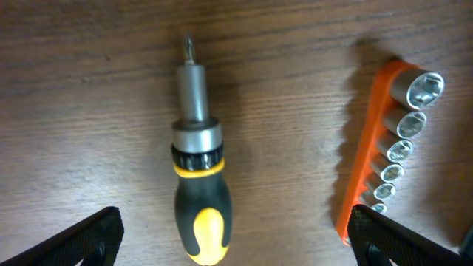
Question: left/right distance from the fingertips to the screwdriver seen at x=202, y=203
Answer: 1.5 centimeters left

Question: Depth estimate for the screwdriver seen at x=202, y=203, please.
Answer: about 11.1 centimeters

